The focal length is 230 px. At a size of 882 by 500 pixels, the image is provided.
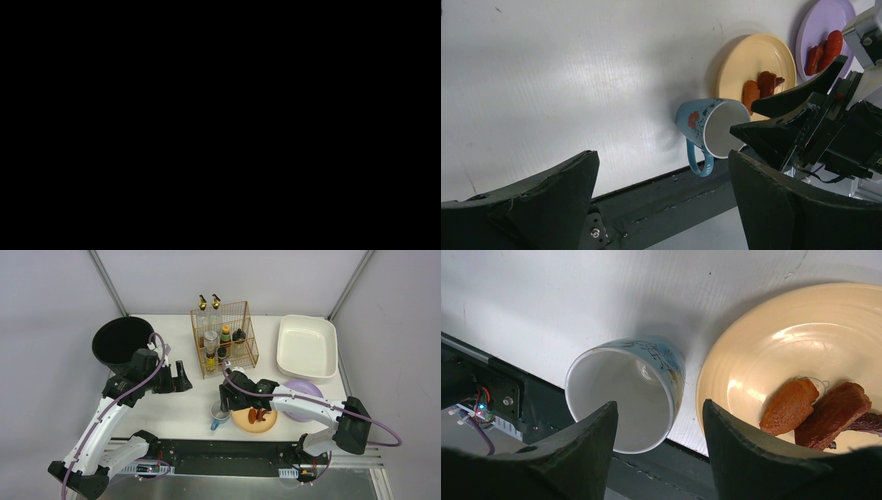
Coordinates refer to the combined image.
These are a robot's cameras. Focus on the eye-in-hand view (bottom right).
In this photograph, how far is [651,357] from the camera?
0.144 meters

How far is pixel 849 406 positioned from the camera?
17.8cm

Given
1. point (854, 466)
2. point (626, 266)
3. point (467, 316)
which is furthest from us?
point (467, 316)

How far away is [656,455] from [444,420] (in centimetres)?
34.8

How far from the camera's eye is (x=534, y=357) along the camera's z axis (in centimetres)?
29.8

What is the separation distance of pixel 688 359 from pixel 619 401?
0.086 meters

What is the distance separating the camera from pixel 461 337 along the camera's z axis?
1.062 ft

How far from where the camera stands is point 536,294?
263 mm

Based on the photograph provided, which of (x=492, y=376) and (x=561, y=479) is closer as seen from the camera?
(x=561, y=479)

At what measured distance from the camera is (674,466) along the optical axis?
0.966ft

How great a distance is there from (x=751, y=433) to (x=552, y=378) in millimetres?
281

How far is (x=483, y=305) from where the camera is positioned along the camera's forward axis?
0.959 ft

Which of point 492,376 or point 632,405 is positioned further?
point 492,376

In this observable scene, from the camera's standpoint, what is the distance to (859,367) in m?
0.191

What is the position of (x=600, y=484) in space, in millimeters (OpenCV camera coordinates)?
(-29, 50, 105)

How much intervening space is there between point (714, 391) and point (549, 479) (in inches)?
7.52

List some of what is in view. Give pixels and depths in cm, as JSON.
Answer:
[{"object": "yellow plate", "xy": [773, 343], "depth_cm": 20.4}, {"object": "flowered mug", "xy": [622, 380], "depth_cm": 21.6}]

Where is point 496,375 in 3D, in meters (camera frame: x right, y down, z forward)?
(-0.239, -0.003, 0.322)
